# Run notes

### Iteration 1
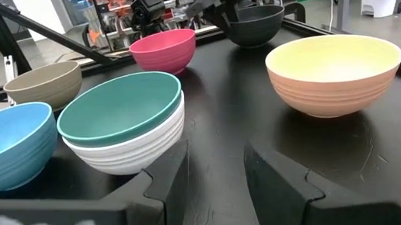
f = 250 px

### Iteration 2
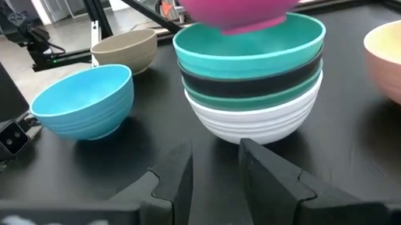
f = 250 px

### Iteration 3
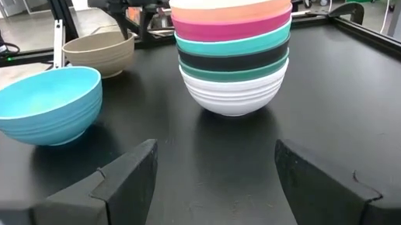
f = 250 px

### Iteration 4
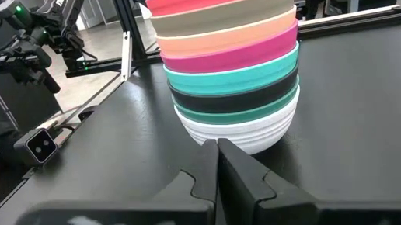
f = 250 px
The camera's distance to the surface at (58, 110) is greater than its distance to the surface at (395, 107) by two hundred fifty-six centimetres.
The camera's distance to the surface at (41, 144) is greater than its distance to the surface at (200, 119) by fourteen centimetres.
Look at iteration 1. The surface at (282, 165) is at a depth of eight centimetres.
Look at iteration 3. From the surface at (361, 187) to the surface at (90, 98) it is thirty-two centimetres.
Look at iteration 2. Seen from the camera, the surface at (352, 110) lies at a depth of thirty-two centimetres.
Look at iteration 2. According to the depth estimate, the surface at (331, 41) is forty-nine centimetres from the camera.
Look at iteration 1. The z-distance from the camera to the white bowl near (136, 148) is twenty-five centimetres.
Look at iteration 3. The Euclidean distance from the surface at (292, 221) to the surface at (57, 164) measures twenty-nine centimetres.
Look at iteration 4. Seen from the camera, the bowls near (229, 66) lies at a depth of twenty-two centimetres.
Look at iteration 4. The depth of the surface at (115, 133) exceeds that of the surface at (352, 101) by seven centimetres.
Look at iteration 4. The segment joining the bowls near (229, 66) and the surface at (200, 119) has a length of seven centimetres.
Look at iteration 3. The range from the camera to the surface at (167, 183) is twenty-eight centimetres.
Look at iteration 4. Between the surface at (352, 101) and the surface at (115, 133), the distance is thirty-eight centimetres.
